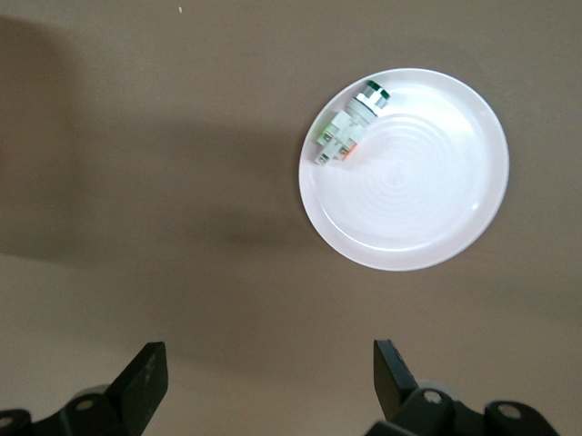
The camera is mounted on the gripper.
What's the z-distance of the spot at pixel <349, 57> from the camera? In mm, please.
It's roughly 315 mm from the lens.

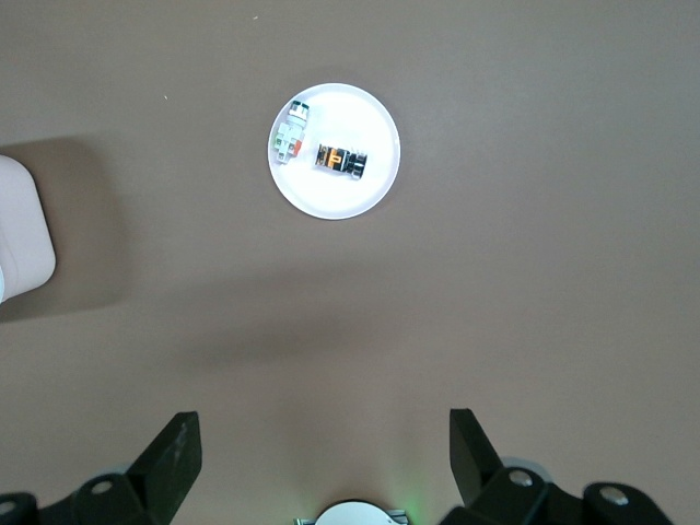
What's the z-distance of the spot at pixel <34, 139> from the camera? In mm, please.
It's roughly 612 mm from the lens.

